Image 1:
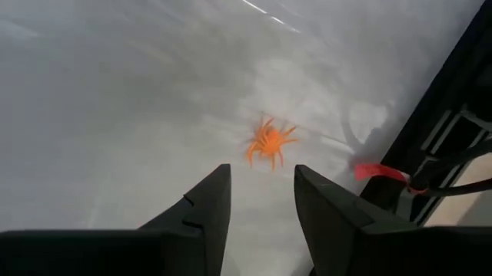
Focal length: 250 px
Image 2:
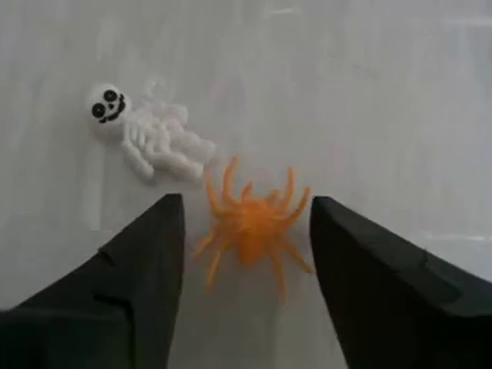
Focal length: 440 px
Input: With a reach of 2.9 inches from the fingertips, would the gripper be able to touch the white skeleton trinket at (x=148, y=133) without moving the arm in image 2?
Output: yes
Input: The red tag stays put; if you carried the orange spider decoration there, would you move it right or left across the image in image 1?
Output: right
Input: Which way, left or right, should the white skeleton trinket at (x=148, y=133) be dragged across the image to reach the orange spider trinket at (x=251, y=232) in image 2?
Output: right
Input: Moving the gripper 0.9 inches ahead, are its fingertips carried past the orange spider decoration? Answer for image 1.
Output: no
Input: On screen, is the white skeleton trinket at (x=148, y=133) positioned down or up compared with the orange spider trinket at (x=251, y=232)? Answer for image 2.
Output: up
